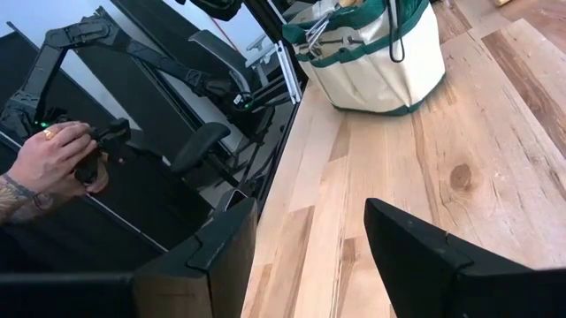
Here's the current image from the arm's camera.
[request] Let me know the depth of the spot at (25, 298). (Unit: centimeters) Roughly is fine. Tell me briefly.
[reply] The z-distance from the camera to the spot at (25, 298) is 3 cm.
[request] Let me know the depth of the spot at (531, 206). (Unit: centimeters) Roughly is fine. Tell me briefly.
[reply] The z-distance from the camera to the spot at (531, 206) is 20 cm.
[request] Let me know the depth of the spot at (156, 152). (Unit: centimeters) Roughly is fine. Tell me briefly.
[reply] The z-distance from the camera to the spot at (156, 152) is 158 cm.
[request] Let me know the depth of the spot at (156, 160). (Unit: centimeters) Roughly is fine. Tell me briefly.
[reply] The z-distance from the camera to the spot at (156, 160) is 163 cm.
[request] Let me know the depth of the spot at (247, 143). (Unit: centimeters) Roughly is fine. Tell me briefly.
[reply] The z-distance from the camera to the spot at (247, 143) is 329 cm.
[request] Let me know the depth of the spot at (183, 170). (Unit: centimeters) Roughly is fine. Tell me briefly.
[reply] The z-distance from the camera to the spot at (183, 170) is 167 cm.
